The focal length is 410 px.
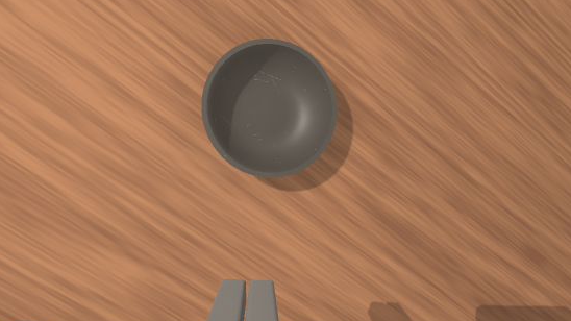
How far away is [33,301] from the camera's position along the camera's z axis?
227mm

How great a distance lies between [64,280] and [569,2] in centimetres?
41.2

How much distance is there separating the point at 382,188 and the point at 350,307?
0.275 ft

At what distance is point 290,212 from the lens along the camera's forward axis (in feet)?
0.874

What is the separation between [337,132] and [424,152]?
68mm

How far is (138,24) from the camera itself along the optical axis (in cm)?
23.9

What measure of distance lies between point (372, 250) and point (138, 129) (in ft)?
0.564

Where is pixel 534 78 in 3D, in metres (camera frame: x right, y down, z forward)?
(0.192, -0.063, 0.317)

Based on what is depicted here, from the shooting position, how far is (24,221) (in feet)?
0.739

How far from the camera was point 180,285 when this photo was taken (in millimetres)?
249

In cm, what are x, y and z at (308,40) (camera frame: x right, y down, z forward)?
(1.5, -7.9, 26.8)

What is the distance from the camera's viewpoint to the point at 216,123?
0.787 feet

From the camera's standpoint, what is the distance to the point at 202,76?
25.0 cm

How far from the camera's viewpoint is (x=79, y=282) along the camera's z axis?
0.233 meters
